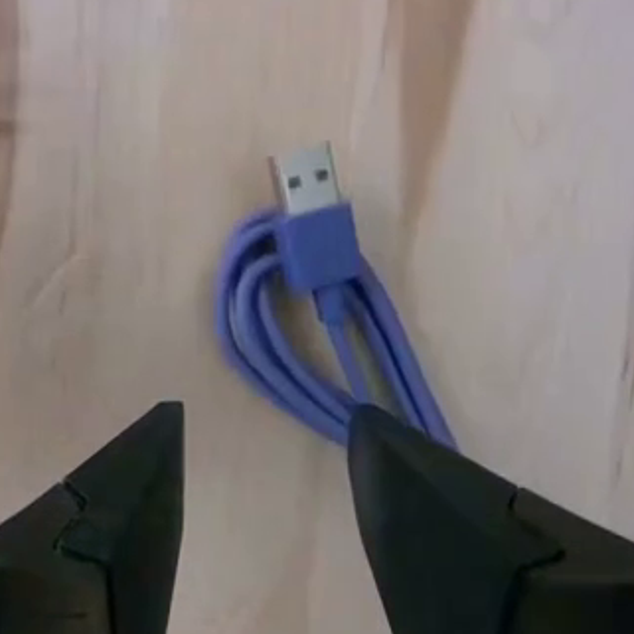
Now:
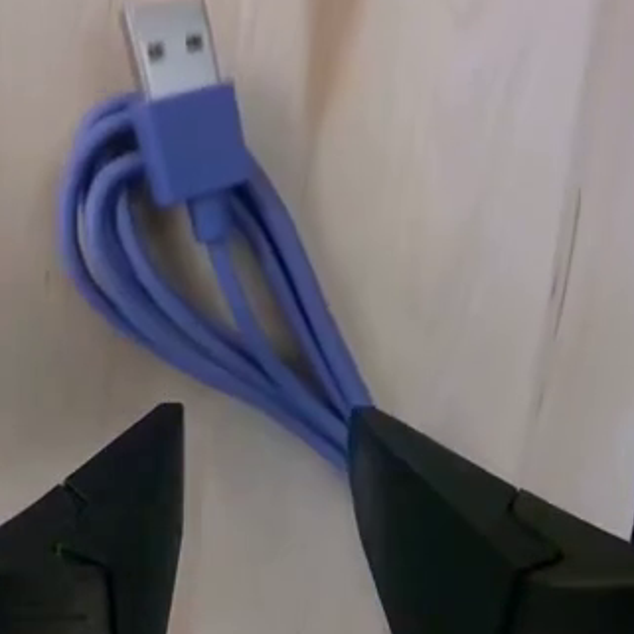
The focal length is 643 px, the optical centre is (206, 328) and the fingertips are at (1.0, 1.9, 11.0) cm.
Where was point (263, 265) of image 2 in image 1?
[370, 339]
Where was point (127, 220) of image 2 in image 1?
[266, 303]
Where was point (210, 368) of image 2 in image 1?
[323, 418]
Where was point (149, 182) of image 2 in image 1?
[284, 277]
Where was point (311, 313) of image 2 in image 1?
[407, 376]
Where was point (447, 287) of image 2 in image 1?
[527, 362]
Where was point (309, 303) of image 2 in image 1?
[405, 368]
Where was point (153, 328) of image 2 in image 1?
[283, 387]
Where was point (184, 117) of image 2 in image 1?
[313, 229]
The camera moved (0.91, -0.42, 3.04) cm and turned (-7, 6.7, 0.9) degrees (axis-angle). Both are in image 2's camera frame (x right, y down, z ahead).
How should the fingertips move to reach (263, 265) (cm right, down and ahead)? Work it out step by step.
Match in image 1: (370, 339)
Lens distortion: small
With the camera's turn undone = (370, 339) rotated by (7, -6.7, -0.9) degrees = (292, 259)
Disparity in x = 292 - 263 = 29 px
Pixels from centre = 292 - 206 = 86 px
Depth = (focal length × move right - pixels from centre × move ahead) / disparity = (643 × 0.91 - 86 × 3.04) / 29 = (585.13 - 261.44) / 29 = 323.69 / 29 = 11.2 cm
Right of the camera = (x - centre x) × depth / focal length = (263 - 206) × 11.2 / 643 = 1.0 cm
Down from the camera = (y - centre y) × depth / focal length = (265 - 328) × 11.2 / 643 = -1.1 cm
Offset = (right, down, depth) - fingertips = (1.0, -1.1, 11.2) - (1.0, 1.9, 11.0) = (0.0, -3.0, 0.2) cm
Between the fingers? no
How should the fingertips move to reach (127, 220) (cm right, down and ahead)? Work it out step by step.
Match in image 1: (266, 303)
Lens distortion: small
With the camera's turn undone = (266, 303) rotated by (7, -6.7, -0.9) degrees = (190, 223)
Disparity in x = 190 - 127 = 63 px
Pixels from centre = 190 - 206 = -16 px
Depth = (focal length × move right - pixels from centre × move ahead) / disparity = (643 × 0.91 - (-16) × 3.04) / 63 = (585.13 - (-48.64)) / 63 = 633.77 / 63 = 10.1 cm
Right of the camera = (x - centre x) × depth / focal length = (127 - 206) × 10.1 / 643 = -1.2 cm
Down from the camera = (y - centre y) × depth / focal length = (220 - 328) × 10.1 / 643 = -1.7 cm
Offset = (right, down, depth) - fingertips = (-1.2, -1.7, 10.1) - (1.0, 1.9, 11.0) = (-2.2, -3.6, -0.9) cm
Between the fingers? no
